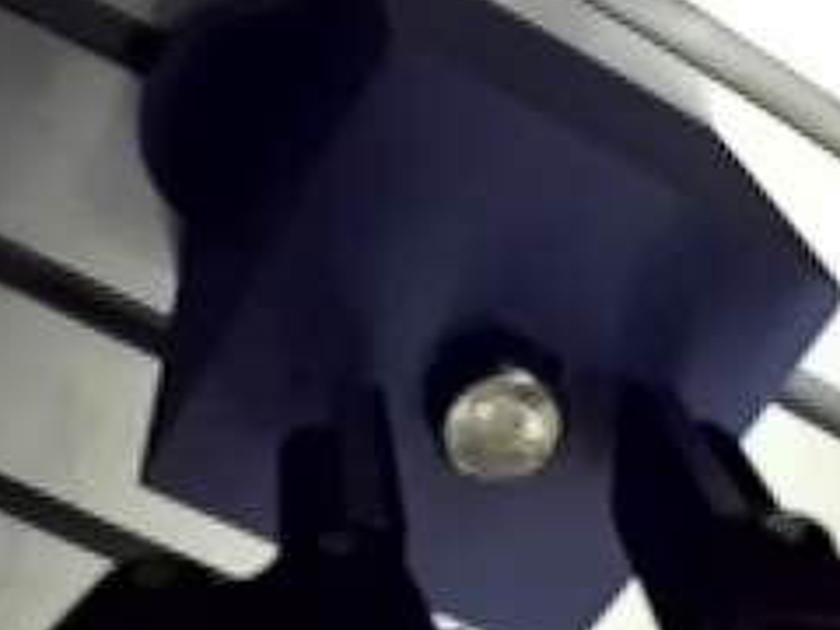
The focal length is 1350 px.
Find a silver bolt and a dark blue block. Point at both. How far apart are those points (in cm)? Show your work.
Silver bolt: pixel (502, 425), depth ≈ 17.6 cm
Dark blue block: pixel (435, 187), depth ≈ 16.9 cm
Offset across the image ≈ 3.2 cm
Depth offset = 17.6 - 16.9 = 0.7 cm
Straight-line distance = √(offset across the image² + depth offset²) = √(3.2² + 0.7²) = 3.3 cm
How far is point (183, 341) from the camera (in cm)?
20.3
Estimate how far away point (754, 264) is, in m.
0.174
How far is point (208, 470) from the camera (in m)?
0.188
